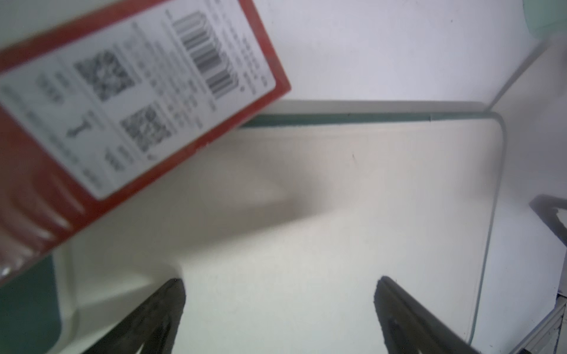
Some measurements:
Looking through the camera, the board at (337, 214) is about 5in away.
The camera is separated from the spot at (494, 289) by 11in.
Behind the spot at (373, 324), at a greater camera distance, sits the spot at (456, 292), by 2in.
